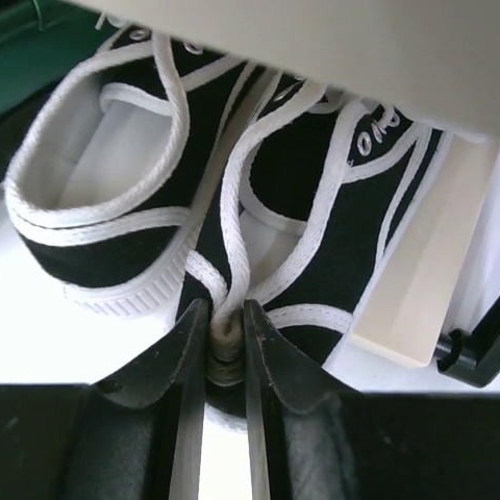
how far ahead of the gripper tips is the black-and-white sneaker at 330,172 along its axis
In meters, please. 0.045 meters ahead.
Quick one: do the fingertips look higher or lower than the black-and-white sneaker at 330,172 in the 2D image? The fingertips are lower in the 2D image.
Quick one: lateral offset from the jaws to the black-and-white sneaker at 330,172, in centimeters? Maybe 4.0 centimeters right.
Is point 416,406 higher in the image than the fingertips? No.
